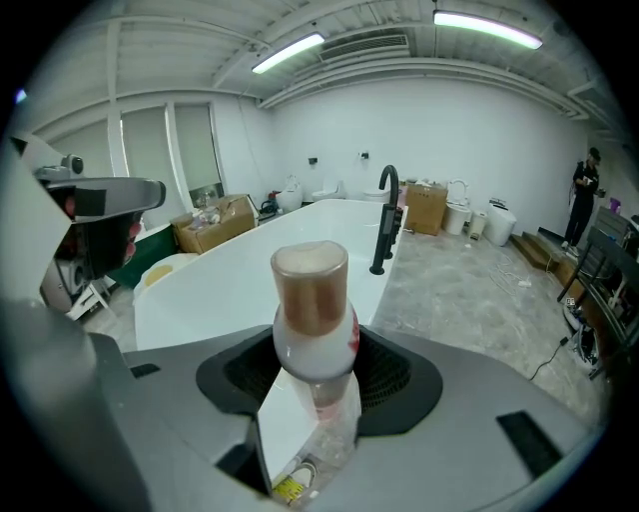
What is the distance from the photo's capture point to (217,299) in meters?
0.662

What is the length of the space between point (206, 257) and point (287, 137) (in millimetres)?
3732

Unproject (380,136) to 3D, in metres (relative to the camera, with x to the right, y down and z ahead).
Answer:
(1.097, -2.104, 2.193)

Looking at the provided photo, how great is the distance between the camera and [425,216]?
5.891ft

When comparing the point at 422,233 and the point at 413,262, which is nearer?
the point at 413,262

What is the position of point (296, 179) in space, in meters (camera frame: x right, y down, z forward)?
(-0.545, -1.722, 3.262)

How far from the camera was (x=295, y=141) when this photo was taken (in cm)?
302.1

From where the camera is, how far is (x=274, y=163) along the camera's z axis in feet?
11.238

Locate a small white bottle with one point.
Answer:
(314, 323)

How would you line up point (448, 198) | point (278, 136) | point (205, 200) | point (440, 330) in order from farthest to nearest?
point (278, 136) → point (205, 200) → point (448, 198) → point (440, 330)

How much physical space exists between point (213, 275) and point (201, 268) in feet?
0.227

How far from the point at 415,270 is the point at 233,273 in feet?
4.857

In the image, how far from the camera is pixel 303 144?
2975mm

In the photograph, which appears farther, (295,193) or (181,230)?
(295,193)

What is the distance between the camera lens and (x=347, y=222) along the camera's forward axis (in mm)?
1287

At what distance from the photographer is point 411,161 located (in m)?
2.147

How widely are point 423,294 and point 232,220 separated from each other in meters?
2.059

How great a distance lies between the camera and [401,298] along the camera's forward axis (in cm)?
103.8
